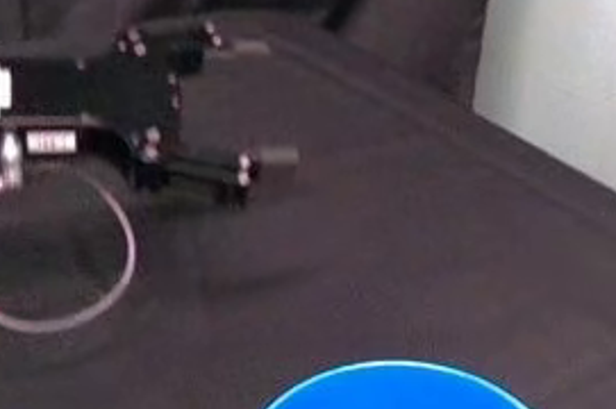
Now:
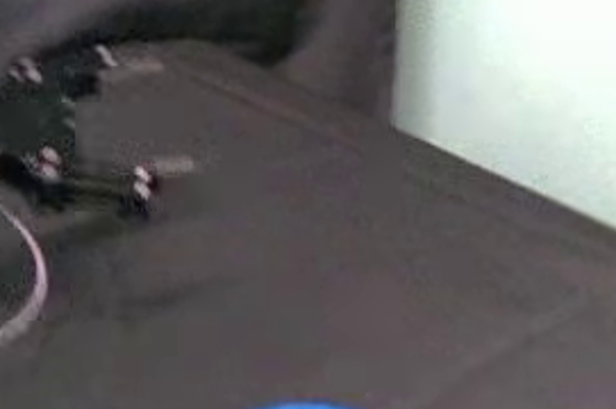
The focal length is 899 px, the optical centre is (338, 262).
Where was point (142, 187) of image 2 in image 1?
[243, 176]
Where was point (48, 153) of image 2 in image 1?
[152, 133]
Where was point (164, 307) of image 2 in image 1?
[249, 293]
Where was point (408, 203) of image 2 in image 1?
[500, 201]
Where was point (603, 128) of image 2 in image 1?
out of view
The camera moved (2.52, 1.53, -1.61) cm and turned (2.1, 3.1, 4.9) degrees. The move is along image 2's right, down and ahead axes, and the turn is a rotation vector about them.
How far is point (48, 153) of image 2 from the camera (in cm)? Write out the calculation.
In image 1: (152, 133)
Lens distortion: small
Corrected for the turn = (152, 133) rotated by (-2.1, -3.1, -4.9) degrees = (93, 184)
Shift in x = 93 - 48 = 45 px
Pixels from centre = 93 - 338 = -245 px
Depth = (focal length * move right - pixels from centre * move ahead) / shift = (899 * 2.52 - (-245) * (-1.61)) / 45 = (2265.48 - 394.45) / 45 = 1871.03 / 45 = 41.6 cm
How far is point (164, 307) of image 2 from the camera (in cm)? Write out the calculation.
In image 1: (249, 293)
Lens distortion: small
Corrected for the turn = (249, 293) rotated by (-2.1, -3.1, -4.9) degrees = (204, 336)
Shift in x = 204 - 164 = 40 px
Pixels from centre = 204 - 338 = -134 px
Depth = (focal length * move right - pixels from centre * move ahead) / shift = (899 * 2.52 - (-134) * (-1.61)) / 40 = (2265.48 - 215.74) / 40 = 2049.74 / 40 = 51.2 cm
